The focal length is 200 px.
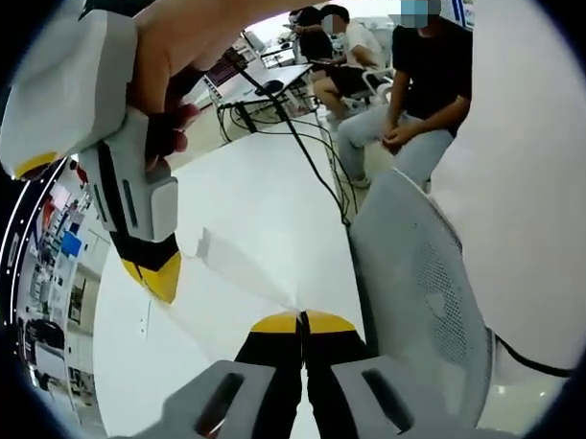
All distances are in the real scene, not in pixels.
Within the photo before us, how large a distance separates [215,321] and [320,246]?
27.4 centimetres

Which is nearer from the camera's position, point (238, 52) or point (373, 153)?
point (238, 52)

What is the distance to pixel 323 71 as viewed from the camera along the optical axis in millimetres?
1527

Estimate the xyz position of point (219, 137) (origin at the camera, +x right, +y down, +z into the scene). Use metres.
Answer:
(-1.072, -1.174, 2.627)

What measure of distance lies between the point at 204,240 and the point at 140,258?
1.436 feet

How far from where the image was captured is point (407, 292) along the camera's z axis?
0.747 feet

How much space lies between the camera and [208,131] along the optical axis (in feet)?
9.747

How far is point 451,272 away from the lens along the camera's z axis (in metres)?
0.163

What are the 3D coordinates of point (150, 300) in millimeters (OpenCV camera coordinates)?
(-432, 245, 465)

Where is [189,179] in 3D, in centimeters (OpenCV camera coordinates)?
(-41.2, -15.6, 72.3)

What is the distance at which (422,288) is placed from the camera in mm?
202

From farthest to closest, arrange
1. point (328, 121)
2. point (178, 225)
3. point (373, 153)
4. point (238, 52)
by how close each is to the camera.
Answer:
point (328, 121), point (373, 153), point (238, 52), point (178, 225)

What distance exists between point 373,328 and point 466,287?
0.617 ft

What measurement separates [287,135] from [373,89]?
44.81 inches

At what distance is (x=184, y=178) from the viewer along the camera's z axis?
74.7cm

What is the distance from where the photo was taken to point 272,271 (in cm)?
39.1

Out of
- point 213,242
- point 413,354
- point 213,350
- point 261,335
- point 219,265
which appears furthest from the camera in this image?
point 213,242

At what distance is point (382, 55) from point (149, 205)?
5.781ft

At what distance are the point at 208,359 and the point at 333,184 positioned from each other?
0.480m

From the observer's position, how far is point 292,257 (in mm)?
394

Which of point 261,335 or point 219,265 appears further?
point 219,265

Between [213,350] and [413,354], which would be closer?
[413,354]

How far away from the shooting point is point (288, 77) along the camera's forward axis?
62.4cm
